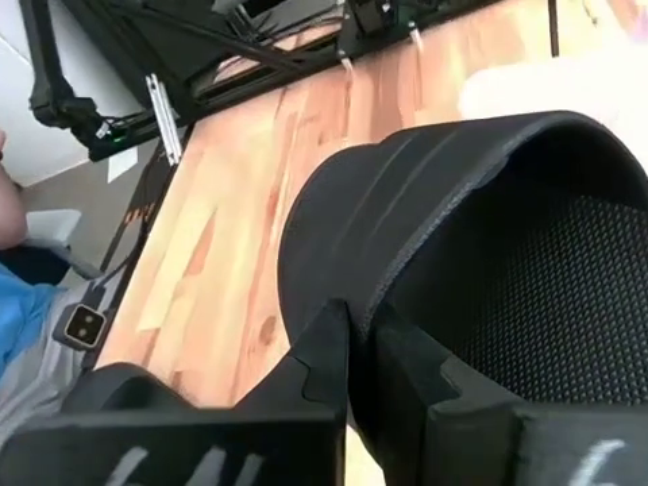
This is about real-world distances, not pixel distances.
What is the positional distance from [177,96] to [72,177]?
314.7cm

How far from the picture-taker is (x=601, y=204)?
0.435 feet

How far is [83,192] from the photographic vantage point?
3.116 m

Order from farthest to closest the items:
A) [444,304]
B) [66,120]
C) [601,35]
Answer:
[66,120], [601,35], [444,304]

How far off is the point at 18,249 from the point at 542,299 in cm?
126.7

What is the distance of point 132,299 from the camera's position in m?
0.571

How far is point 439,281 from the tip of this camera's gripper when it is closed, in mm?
45

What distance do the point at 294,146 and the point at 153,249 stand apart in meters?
0.249

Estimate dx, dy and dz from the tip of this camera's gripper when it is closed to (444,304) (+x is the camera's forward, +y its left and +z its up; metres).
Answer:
(0.030, -0.029, -0.001)

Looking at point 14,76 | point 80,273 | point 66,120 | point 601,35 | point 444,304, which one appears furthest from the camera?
point 14,76

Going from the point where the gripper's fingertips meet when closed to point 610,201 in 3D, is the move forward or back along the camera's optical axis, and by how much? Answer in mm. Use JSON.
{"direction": "forward", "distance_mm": 24}

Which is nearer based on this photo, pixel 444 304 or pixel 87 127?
pixel 444 304

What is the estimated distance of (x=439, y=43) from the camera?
0.591 m

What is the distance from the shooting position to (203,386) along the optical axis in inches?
17.02

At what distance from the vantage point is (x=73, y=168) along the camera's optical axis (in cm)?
343.1

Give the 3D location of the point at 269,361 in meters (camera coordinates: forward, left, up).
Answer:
(0.414, 0.052, -0.113)

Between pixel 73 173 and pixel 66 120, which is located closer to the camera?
pixel 66 120

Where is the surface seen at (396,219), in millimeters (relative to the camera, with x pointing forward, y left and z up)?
(101, -17, 5)

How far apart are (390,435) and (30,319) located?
3.701 ft

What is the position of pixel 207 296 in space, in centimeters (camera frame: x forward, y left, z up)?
(50.8, 13.7, -6.2)

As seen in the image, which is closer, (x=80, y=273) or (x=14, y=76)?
(x=80, y=273)

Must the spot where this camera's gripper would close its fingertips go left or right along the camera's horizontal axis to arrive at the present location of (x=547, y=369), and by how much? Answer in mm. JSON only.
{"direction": "right", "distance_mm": 50}

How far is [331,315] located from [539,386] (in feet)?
0.205

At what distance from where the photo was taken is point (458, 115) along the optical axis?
0.494m

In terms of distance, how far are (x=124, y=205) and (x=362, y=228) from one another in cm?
289.4

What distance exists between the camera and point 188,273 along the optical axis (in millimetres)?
550

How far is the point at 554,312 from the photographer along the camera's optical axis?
12.3 cm
